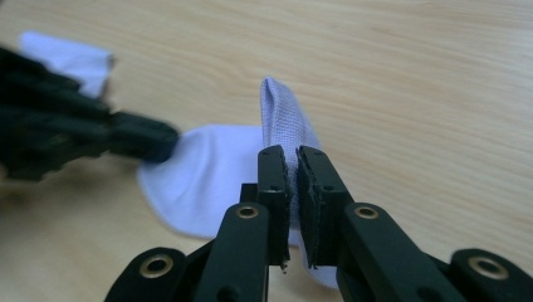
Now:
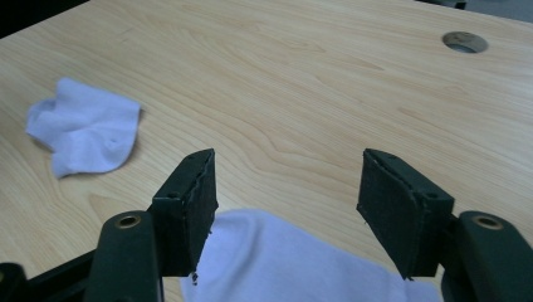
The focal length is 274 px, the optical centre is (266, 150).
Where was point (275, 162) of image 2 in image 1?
[247, 88]
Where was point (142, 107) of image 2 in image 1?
[113, 56]
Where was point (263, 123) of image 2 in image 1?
[234, 56]
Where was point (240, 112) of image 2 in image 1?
[211, 49]
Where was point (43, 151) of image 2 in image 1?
hidden
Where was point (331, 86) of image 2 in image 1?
[303, 16]
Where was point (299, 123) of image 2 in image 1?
[271, 52]
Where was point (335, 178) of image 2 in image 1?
[306, 94]
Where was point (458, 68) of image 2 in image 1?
out of view
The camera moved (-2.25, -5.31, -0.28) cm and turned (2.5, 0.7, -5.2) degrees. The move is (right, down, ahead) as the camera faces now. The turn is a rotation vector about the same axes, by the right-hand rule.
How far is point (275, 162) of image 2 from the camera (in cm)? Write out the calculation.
Same point in image 1: (247, 88)
Lens distortion: small
With the camera's turn undone = (247, 88) rotated by (-2.5, -0.7, 5.2) degrees = (249, 99)
Disparity in y = 99 - 162 = -63 px
Pixels from centre = 99 - 150 = -51 px
Depth = (focal length × move down - pixels from centre × move ahead) / disparity = (274 × (-5.31) - (-51) × (-0.28)) / (-63) = (-1454.94 - 14.28) / (-63) = -1469.22 / (-63) = 23.3 cm
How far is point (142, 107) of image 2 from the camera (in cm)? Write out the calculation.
Same point in image 1: (113, 56)
Lens distortion: small
With the camera's turn undone = (113, 56) rotated by (-2.5, -0.7, 5.2) degrees = (119, 55)
Disparity in y = 55 - 107 = -52 px
Pixels from centre = 55 - 150 = -95 px
Depth = (focal length × move down - pixels from centre × move ahead) / disparity = (274 × (-5.31) - (-95) × (-0.28)) / (-52) = (-1454.94 - 26.6) / (-52) = -1481.54 / (-52) = 28.5 cm
